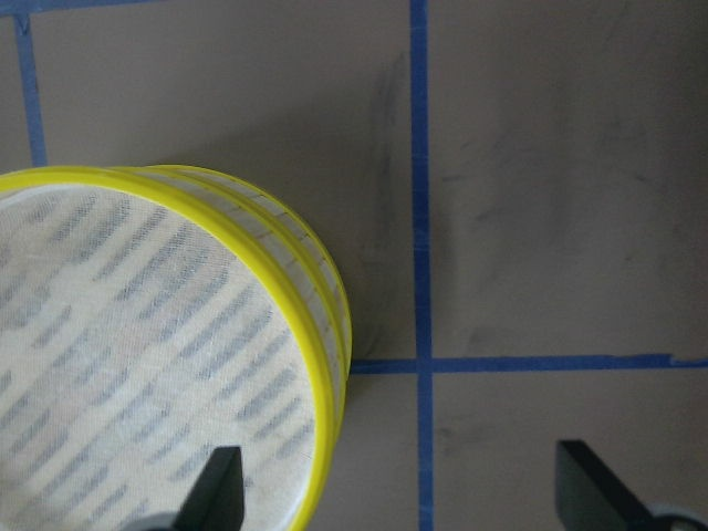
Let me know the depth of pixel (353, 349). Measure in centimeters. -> The depth is 33.3 cm.
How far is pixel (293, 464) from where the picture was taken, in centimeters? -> 25.4 cm from the camera.
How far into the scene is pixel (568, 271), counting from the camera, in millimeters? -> Around 315 mm.
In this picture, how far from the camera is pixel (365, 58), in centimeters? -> That's 30.1 cm.
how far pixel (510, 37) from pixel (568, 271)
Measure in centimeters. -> Around 14.3 cm.
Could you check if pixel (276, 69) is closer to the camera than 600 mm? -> Yes.
